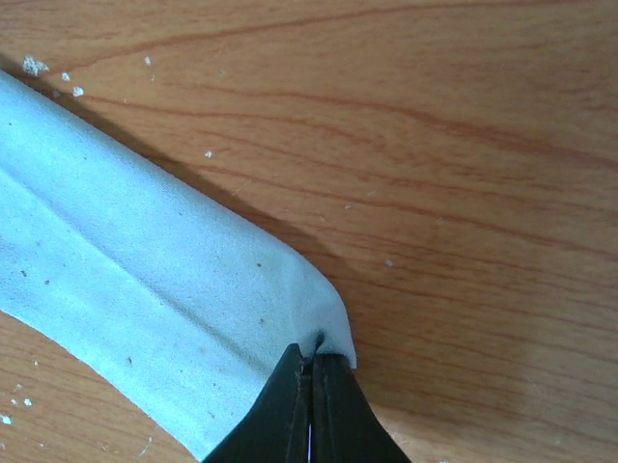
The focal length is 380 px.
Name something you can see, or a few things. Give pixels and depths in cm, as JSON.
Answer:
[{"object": "cloth", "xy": [146, 280], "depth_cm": 10.6}]

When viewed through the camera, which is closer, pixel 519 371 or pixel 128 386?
pixel 519 371

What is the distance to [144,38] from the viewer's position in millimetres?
95

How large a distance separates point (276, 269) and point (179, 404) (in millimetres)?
55

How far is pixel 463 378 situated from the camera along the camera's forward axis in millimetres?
88

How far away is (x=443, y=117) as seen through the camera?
0.262ft

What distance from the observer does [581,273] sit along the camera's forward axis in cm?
7.8

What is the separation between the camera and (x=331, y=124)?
8.6cm

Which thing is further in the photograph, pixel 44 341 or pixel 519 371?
pixel 44 341

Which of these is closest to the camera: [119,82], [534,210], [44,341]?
[534,210]

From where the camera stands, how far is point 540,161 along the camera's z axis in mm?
76

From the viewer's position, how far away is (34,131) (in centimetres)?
10.5

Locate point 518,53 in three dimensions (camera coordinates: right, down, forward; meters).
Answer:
(0.042, -0.035, 0.074)

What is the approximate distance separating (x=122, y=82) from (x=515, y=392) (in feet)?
0.41

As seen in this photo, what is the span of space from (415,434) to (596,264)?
5.7cm

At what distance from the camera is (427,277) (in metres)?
0.09

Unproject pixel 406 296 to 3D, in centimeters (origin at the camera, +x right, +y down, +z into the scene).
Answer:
(2.3, 1.6, 8.9)

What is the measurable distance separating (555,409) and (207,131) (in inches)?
4.11
